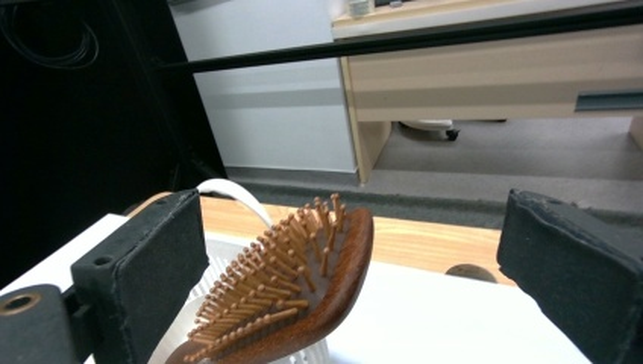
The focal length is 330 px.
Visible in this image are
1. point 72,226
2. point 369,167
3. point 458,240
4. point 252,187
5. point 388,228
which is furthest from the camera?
point 252,187

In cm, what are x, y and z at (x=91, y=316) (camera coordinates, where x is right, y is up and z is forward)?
(-4.3, -2.5, 6.1)

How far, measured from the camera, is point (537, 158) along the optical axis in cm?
148.9

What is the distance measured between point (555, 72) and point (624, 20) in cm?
38.1

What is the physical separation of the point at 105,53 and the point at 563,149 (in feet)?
6.541

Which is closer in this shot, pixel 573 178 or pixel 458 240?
pixel 458 240

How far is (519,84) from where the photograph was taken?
1113 mm

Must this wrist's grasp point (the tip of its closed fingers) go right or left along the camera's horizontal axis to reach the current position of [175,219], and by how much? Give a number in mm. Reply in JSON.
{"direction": "left", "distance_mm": 44}

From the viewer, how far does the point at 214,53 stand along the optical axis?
146.4cm

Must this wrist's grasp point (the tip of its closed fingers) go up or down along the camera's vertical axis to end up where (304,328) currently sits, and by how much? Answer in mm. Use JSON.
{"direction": "down", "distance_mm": 51}

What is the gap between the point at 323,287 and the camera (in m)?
0.137

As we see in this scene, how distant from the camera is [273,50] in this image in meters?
1.045

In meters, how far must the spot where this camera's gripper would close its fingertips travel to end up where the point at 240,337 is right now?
0.081

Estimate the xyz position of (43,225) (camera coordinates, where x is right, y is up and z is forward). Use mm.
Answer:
(-1012, -158, 1193)

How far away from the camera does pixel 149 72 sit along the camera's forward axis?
129.4 centimetres

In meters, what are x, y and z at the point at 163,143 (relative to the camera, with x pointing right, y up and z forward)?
(-0.712, 0.174, 1.485)

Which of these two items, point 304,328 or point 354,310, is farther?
point 354,310

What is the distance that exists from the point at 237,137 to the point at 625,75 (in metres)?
1.534

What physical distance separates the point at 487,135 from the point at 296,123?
40.18 inches

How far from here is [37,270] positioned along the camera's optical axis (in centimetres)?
45.0

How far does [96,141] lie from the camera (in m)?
1.294

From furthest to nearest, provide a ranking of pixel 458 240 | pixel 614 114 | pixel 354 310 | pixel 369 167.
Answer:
1. pixel 369 167
2. pixel 614 114
3. pixel 458 240
4. pixel 354 310

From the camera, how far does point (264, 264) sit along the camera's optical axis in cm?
15.6

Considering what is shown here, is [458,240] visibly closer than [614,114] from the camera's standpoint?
Yes

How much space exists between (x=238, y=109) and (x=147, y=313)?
1.623m

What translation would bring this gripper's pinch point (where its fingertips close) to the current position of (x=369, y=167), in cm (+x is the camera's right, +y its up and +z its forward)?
(23.2, 7.7, 151.9)

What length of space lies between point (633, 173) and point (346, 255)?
1.676m
